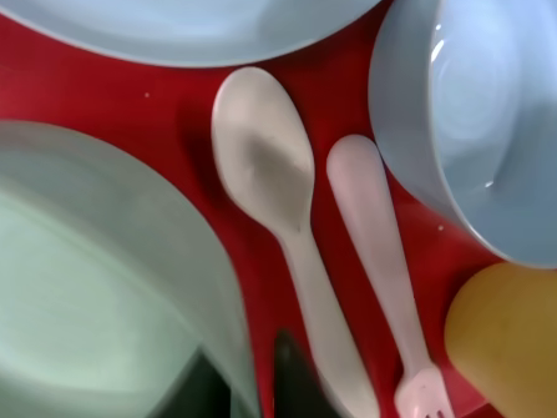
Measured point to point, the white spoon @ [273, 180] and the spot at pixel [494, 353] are 11.0 centimetres apart.
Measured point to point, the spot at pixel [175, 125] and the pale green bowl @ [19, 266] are 6.6 centimetres apart.
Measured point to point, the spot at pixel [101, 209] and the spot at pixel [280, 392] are 8.7 centimetres apart.
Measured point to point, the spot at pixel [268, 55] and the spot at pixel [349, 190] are 6.0 centimetres apart.
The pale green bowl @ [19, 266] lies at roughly 12.1 centimetres from the camera.
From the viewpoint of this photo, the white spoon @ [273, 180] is 14.1 centimetres away.
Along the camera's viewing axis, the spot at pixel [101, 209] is 12.5 centimetres out.
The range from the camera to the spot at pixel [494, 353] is 16.2 centimetres.
